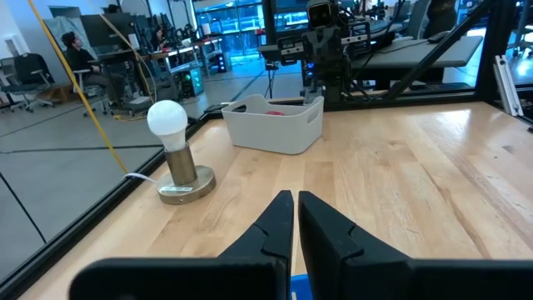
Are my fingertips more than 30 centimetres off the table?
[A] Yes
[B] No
[B]
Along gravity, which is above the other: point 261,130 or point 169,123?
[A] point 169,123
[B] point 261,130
[A]
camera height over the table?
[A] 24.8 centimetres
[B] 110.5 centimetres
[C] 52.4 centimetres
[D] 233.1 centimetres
[A]
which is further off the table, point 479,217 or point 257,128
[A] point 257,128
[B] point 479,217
[A]
